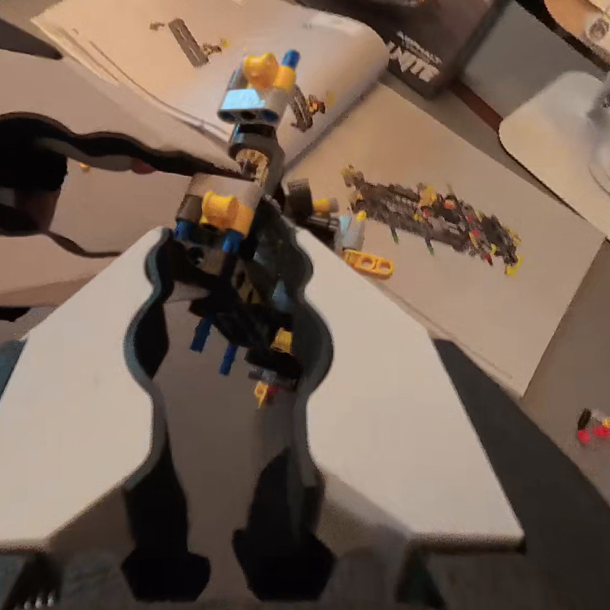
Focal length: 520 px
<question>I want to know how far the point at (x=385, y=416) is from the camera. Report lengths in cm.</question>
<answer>8.2 centimeters from the camera.</answer>
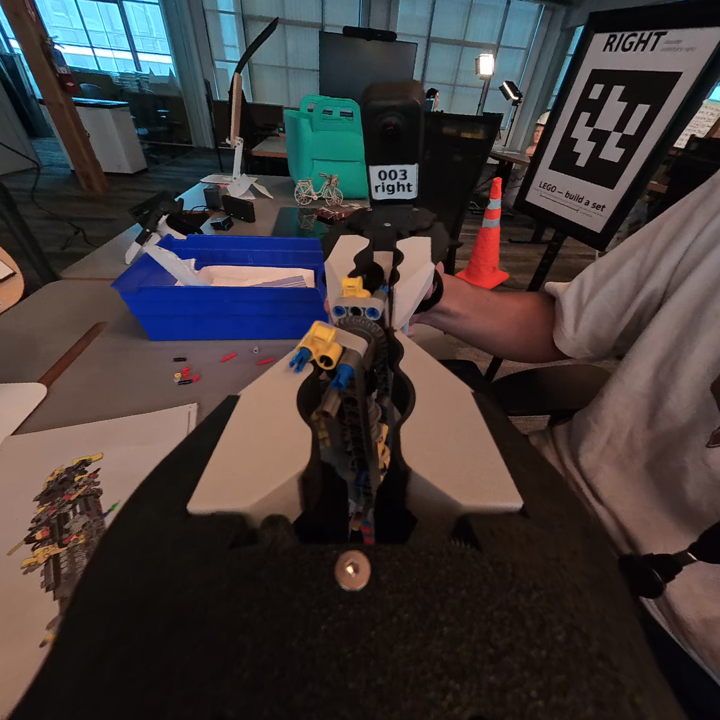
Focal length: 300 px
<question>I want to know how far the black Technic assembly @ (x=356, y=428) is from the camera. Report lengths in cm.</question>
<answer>12.9 centimeters from the camera.</answer>
